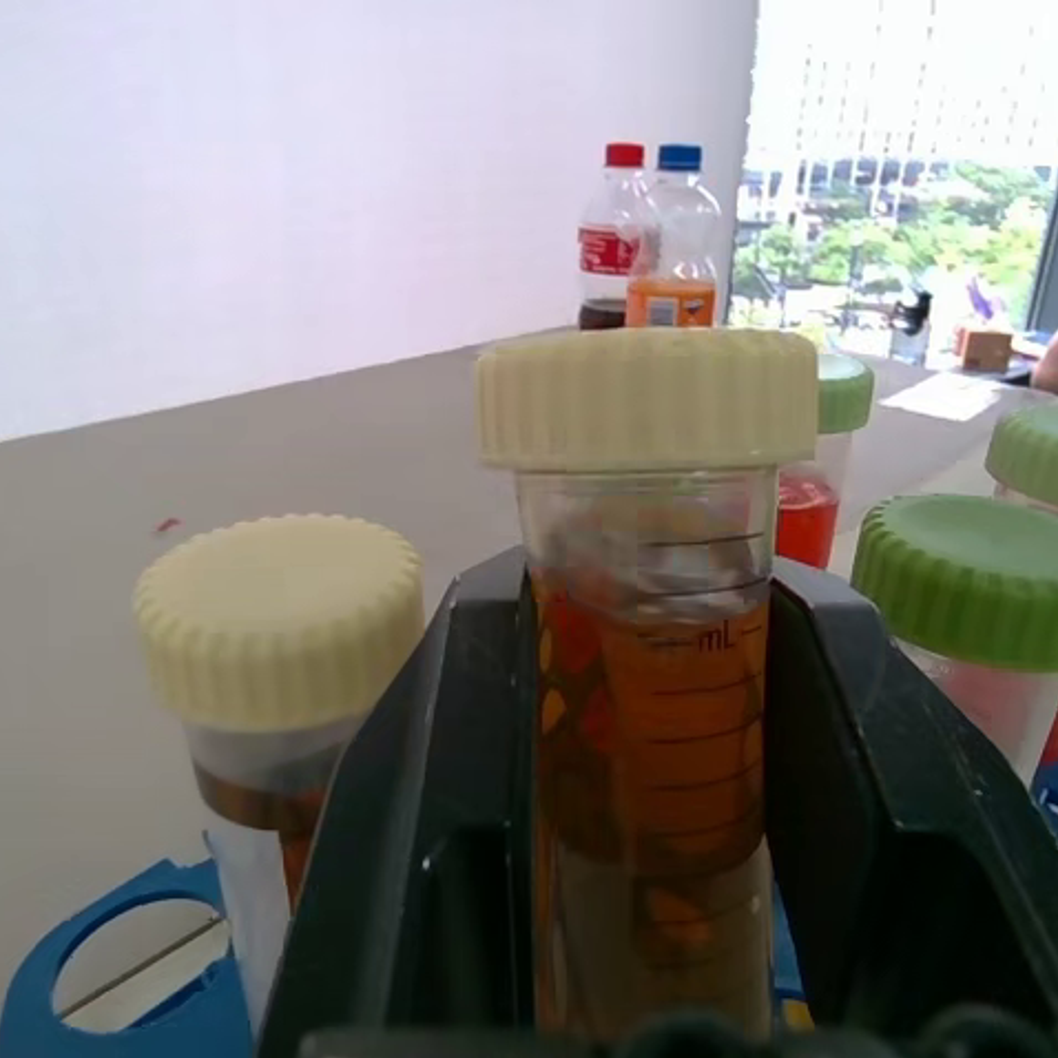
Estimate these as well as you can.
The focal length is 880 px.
The z-distance from the camera to the green cap at 981,581 is 108mm.
From the pale yellow cap at 279,625 to the green cap at 981,581 it is 85mm.
For the pale yellow cap at 279,625, the width is 34mm.
The distance between the lens and the pale yellow cap at 279,625 is 100mm.
